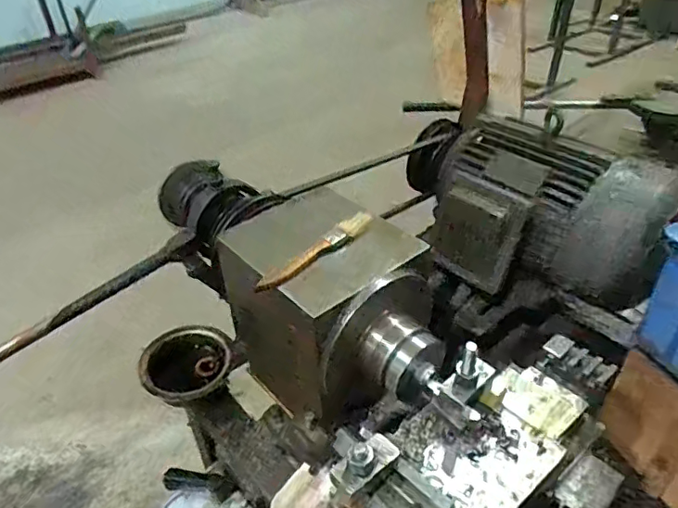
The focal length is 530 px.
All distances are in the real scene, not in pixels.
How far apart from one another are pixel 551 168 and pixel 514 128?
0.105 m

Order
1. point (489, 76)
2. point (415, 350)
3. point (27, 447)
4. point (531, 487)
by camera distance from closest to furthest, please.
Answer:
point (531, 487) → point (415, 350) → point (489, 76) → point (27, 447)

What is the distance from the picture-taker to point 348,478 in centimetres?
41.1

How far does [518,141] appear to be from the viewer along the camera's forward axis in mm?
769

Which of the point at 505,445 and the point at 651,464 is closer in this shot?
the point at 505,445

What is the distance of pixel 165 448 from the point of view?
152.9 centimetres

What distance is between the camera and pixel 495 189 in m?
0.698

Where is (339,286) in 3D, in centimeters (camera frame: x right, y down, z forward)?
(0.0, 3.5, 57.4)

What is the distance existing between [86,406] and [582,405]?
5.075 feet

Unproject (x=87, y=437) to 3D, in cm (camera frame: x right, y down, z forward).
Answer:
(-72.2, 52.6, 149.8)

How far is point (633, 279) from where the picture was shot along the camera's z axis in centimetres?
66.2

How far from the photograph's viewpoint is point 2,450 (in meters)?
1.463

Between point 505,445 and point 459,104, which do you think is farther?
point 459,104

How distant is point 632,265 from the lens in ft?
2.141

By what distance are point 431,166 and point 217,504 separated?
59.2 centimetres

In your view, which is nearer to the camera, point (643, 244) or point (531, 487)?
point (531, 487)

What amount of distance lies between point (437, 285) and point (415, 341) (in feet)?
1.019

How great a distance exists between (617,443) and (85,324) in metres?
1.407

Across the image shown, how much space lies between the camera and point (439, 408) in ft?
1.627

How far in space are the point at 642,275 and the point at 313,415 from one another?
0.426 metres

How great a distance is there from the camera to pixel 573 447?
0.534 meters

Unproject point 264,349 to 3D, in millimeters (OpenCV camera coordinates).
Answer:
(-87, 112, 623)

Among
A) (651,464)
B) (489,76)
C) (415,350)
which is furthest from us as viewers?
(489,76)
